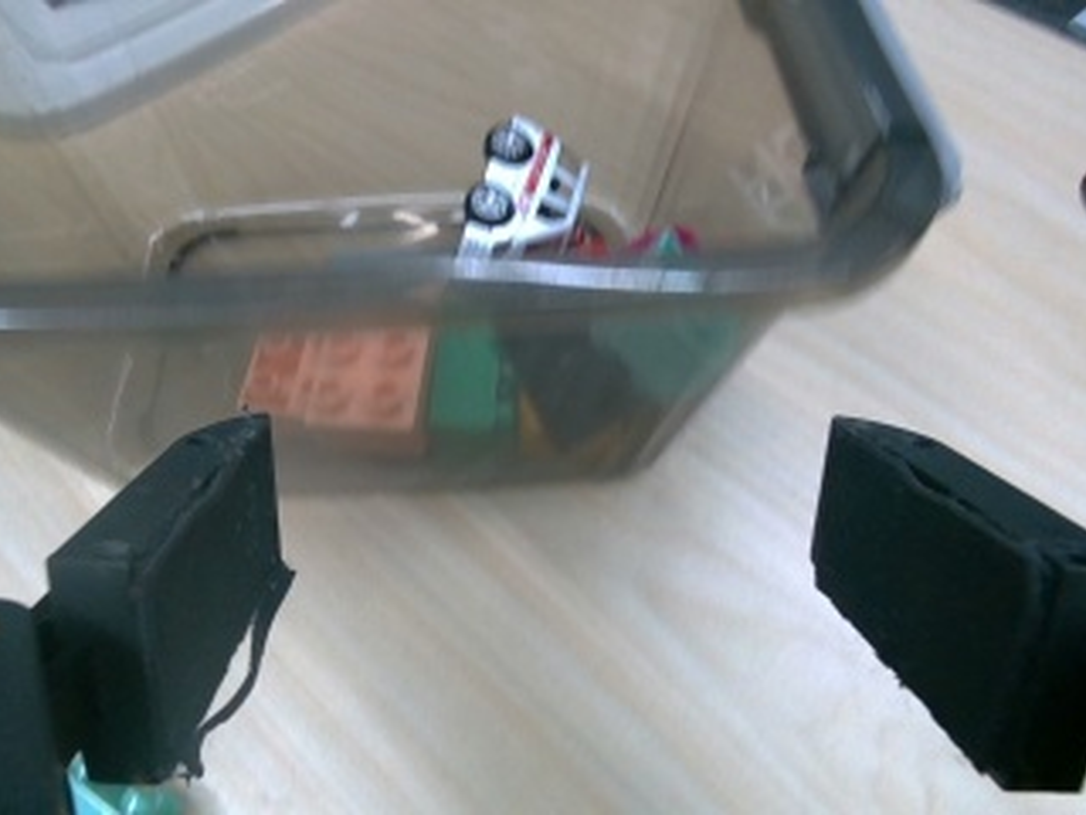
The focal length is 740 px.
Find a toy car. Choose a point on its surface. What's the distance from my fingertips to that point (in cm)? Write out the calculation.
Where the fingertips would meet: at (538, 450), depth ≈ 11.2 cm
Toy car: at (524, 202), depth ≈ 24.7 cm
Forward = object depth − fingertip depth = 24.7 − 11.2 = 13.5 cm
Right of the fingertips ≈ 0.6 cm
Down from the fingertips ≈ -7.5 cm
Total distance = √(forward² + right² + down²) = √(13.5² + 0.6² + (-7.5)²) = 15.5 cm
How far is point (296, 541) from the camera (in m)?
0.238
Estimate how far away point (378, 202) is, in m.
0.305
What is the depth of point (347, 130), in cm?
32.7
